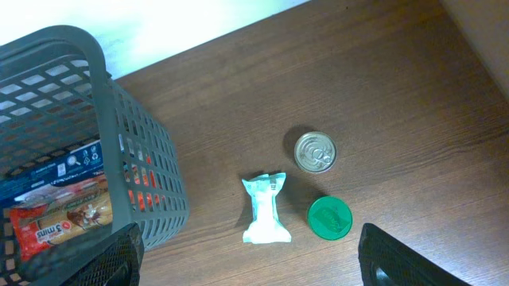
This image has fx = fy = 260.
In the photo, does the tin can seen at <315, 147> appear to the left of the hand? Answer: No.
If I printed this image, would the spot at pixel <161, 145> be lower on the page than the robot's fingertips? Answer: No.
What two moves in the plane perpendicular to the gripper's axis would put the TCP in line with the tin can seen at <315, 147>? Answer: The gripper should go 4.4 in right and 5.2 in down.
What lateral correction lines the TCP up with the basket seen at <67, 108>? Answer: About 11.9 in left.
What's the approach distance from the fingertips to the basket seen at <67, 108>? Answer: 12.9 in more.
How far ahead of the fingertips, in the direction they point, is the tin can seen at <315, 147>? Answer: Roughly 13.8 in ahead of the tips.
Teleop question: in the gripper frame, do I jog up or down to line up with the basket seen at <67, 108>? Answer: In the gripper's own frame, the vertical direction toward the basket seen at <67, 108> is down.
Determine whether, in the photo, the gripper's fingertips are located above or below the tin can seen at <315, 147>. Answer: The gripper's fingertips appear below the tin can seen at <315, 147> in the photo.
